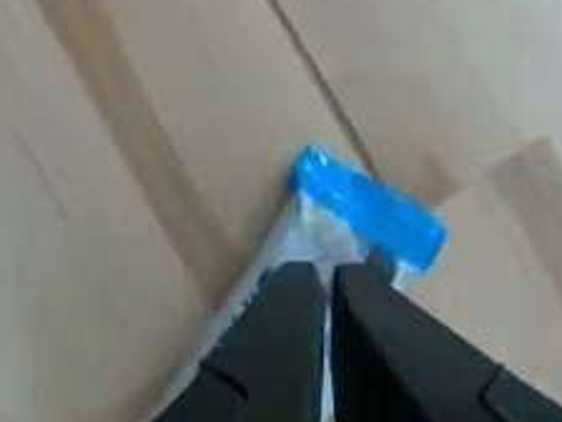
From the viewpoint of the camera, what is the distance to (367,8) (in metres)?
0.181

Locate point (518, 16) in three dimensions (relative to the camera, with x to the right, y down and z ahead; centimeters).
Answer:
(5.5, -4.6, 19.1)

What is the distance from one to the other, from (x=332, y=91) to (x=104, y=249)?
0.059m

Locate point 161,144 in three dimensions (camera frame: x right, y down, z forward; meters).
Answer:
(-0.024, -0.013, 0.164)

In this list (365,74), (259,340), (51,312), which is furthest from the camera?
(365,74)

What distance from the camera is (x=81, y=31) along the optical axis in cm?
16.3

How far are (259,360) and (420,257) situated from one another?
0.309ft

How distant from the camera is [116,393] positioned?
15.4 centimetres

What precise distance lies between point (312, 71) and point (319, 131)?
13mm

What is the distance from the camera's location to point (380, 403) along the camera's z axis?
8.3 centimetres

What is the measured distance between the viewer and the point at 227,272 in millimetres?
163

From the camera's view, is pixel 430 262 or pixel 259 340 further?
pixel 430 262

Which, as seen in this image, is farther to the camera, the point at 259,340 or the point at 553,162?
the point at 553,162

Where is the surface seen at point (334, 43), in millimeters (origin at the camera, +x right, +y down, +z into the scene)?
(12, -36, 177)

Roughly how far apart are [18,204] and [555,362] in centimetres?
11.6

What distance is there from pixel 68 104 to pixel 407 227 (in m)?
0.072

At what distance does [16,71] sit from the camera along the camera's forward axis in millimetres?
158

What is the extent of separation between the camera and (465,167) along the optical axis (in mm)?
181

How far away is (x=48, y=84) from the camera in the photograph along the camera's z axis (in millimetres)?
159

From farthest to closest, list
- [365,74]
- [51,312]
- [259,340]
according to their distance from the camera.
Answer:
[365,74] > [51,312] > [259,340]

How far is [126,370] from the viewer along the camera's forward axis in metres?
0.155

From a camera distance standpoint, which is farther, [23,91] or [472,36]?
[472,36]
